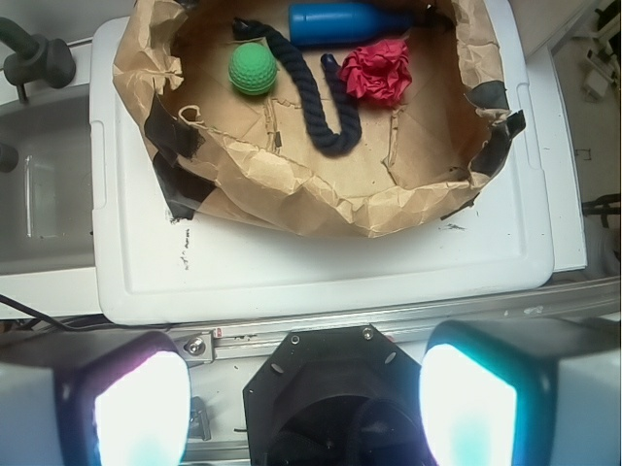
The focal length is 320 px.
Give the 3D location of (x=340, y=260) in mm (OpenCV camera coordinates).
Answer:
(38, 20, 275)

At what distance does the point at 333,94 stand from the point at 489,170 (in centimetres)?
15.2

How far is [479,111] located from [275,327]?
216 millimetres

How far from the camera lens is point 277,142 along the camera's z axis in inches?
10.83

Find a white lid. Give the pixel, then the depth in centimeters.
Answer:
[320,266], 27.5 centimeters

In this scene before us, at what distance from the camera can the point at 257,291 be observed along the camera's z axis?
274 mm

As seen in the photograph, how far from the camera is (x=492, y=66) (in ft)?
0.575

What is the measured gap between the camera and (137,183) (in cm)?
28.3

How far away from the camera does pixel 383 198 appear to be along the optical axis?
170 millimetres

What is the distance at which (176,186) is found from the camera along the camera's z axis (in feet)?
0.752

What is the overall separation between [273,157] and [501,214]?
0.730 feet

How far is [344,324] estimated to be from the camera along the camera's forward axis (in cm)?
27.2

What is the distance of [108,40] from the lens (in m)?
0.289

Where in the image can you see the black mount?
(329, 387)

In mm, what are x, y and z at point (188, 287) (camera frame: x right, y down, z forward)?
(-94, 44, 277)

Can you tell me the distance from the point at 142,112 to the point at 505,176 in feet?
0.953
